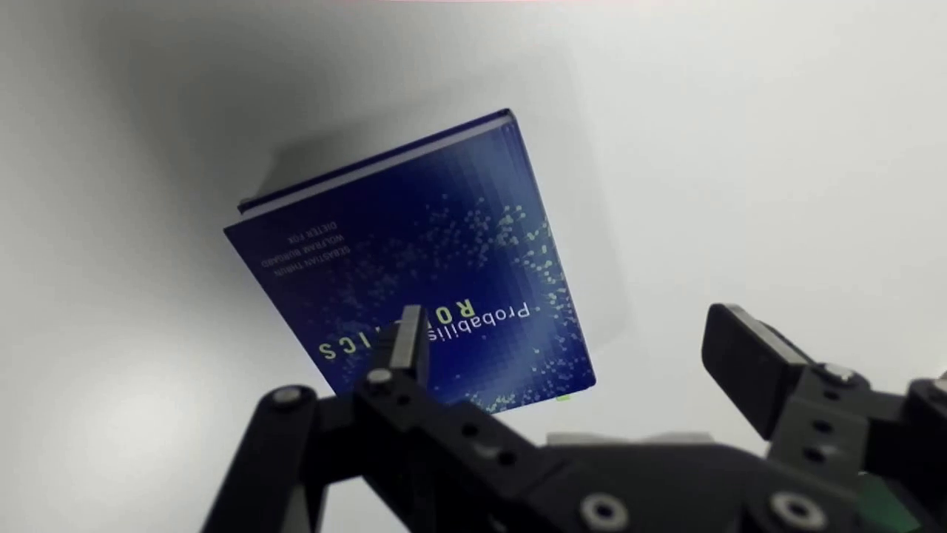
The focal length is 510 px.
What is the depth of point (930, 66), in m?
0.329
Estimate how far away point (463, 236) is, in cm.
34.6
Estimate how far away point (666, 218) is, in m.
0.380
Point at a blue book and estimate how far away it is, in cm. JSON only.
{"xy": [416, 228], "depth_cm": 34.3}
